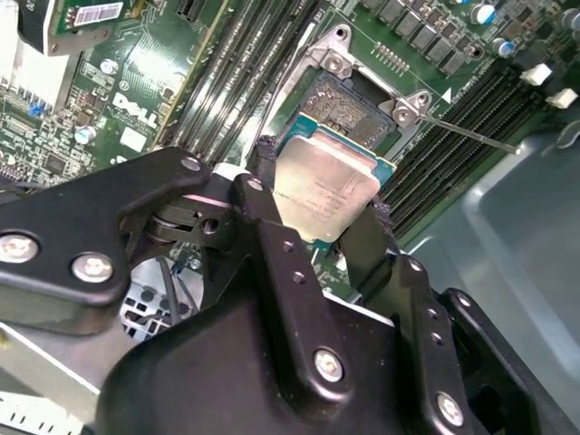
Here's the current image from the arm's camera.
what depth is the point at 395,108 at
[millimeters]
191 millimeters.

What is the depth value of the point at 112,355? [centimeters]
6.0 centimeters.

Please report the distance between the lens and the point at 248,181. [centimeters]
11.1 centimeters.

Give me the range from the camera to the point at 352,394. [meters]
0.060 meters.

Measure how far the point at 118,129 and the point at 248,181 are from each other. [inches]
5.5 inches.

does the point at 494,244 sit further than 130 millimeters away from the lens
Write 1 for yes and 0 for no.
1

